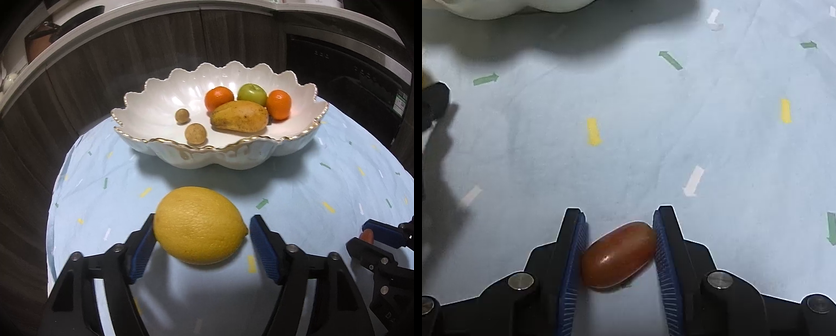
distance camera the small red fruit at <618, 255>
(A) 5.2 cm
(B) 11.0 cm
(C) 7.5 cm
(B) 11.0 cm
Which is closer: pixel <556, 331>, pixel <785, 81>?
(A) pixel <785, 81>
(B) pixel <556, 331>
(B) pixel <556, 331>
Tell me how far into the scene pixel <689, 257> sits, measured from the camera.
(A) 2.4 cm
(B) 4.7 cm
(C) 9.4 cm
(C) 9.4 cm
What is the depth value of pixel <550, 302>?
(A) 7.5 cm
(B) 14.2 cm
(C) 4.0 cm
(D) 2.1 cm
(A) 7.5 cm
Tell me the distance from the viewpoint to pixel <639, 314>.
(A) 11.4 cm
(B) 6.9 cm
(A) 11.4 cm
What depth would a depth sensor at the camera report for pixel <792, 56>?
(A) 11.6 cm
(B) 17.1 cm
(B) 17.1 cm
